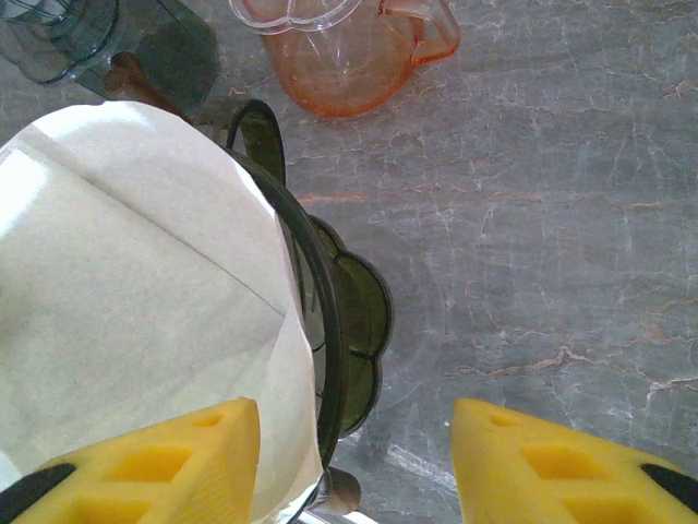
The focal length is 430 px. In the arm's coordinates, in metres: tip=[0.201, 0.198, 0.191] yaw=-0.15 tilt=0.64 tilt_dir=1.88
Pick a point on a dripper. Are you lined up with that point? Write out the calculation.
Dripper: pixel (354, 317)
Spot straight below the gripper: (445, 346)
Error right in the picture ≈ -0.021 m
Error up in the picture ≈ 0.020 m
Picture right, in the arm's axes = (cos(yaw), sin(yaw)) = (cos(-0.15), sin(-0.15)) = (0.989, -0.149)
Picture up, in the arm's axes = (-sin(yaw), cos(yaw)) = (0.149, 0.989)
Move = error right × picture right + error up × picture up = -0.021 × (0.989, -0.149) + 0.020 × (0.149, 0.989) = (-0.018, 0.023) m
New position = tip + move = (0.201, 0.198) + (-0.018, 0.023) = (0.183, 0.221) m
Length of the move = √((-0.018)² + 0.023²) = 0.029 m
Lined up (within 0.02 m)? 0.029 ≥ 0.02, so no
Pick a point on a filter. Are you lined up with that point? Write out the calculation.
Filter: pixel (131, 273)
Spot straight below the gripper: (445, 346)
Error right in the picture ≈ -0.068 m
Error up in the picture ≈ 0.033 m
Picture right, in the arm's axes = (cos(yaw), sin(yaw)) = (cos(-0.15), sin(-0.15)) = (0.989, -0.149)
Picture up, in the arm's axes = (-sin(yaw), cos(yaw)) = (0.149, 0.989)
Move = error right × picture right + error up × picture up = -0.068 × (0.989, -0.149) + 0.033 × (0.149, 0.989) = (-0.062, 0.043) m
New position = tip + move = (0.201, 0.198) + (-0.062, 0.043) = (0.139, 0.241) m
Length of the move = √((-0.062)² + 0.043²) = 0.075 m
Lined up (within 0.02 m)? 0.075 ≥ 0.02, so no
